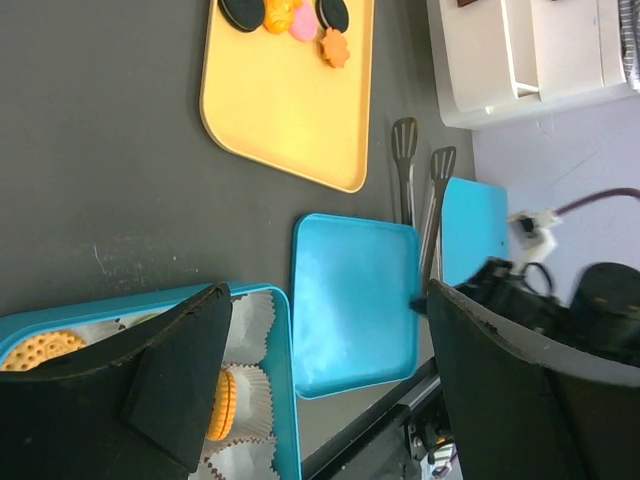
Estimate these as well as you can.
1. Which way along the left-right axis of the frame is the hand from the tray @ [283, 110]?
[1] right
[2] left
1
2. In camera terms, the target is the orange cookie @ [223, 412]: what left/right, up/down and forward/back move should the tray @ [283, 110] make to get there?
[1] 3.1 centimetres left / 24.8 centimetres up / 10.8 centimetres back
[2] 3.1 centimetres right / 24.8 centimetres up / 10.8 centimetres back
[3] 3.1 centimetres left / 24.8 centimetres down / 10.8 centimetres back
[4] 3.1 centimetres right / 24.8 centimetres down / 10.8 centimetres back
3
